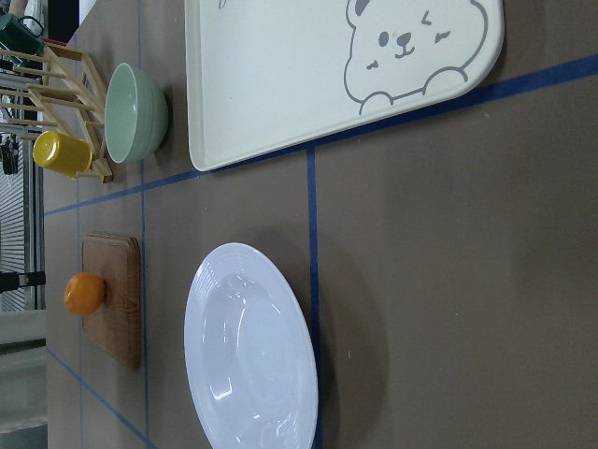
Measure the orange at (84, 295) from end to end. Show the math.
True size ≈ 7.3 cm
Edges: (81, 313), (88, 273)
Apparent size = √((88 - 81)² + (313 - 273)²) = 41 px
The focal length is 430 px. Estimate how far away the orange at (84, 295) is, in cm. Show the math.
Distance from the camera = focal length × true size / apparent size = 430 × 7.3 / 41 = 76.6 cm
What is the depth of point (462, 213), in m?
0.270
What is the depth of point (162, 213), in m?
0.626
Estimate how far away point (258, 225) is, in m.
0.441
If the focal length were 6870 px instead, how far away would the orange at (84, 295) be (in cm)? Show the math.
Distance from the camera = focal length × true size / apparent size = 6870 × 7.3 / 41 = 1223.2 cm
